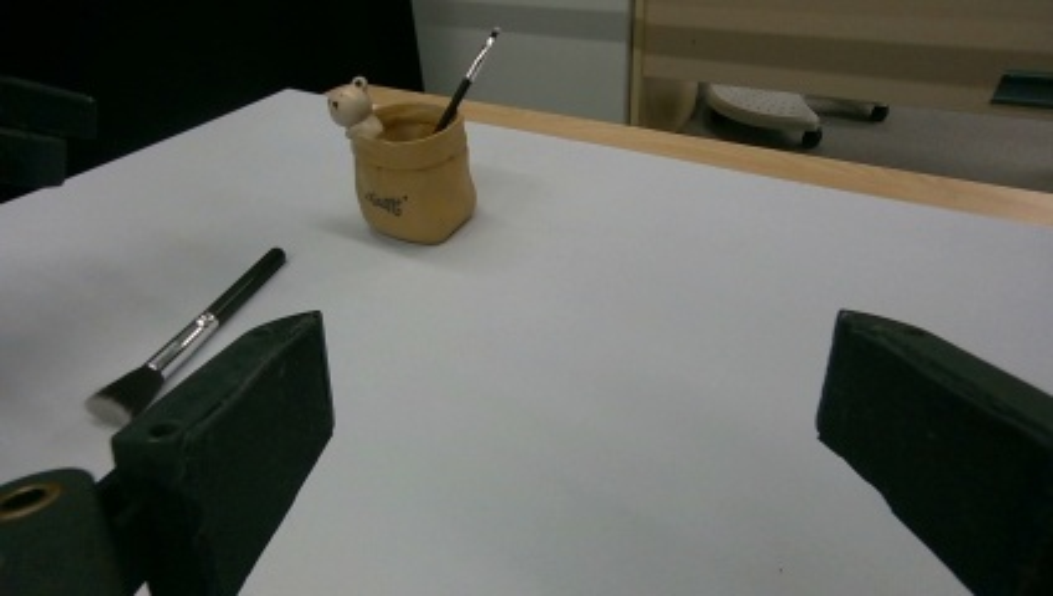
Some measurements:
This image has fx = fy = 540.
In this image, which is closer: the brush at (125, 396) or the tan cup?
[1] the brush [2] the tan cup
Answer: [1]
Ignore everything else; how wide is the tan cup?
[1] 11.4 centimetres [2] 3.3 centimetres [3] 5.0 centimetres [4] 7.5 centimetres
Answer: [4]
